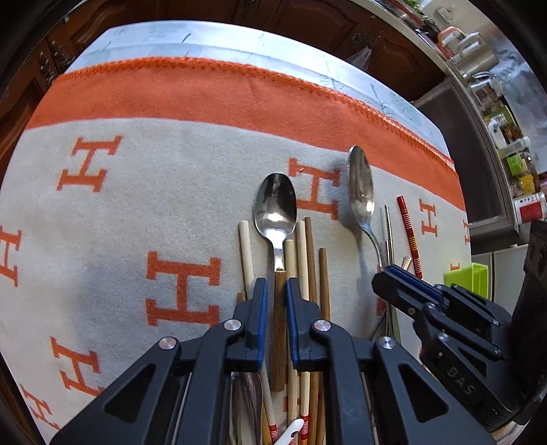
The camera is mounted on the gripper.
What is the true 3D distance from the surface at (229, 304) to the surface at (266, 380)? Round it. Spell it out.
six centimetres

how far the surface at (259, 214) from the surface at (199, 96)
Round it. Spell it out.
eleven centimetres

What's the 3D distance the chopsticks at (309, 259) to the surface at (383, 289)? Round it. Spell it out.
six centimetres

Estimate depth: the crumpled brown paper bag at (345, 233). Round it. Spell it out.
not found

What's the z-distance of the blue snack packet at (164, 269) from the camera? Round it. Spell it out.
blue snack packet not found

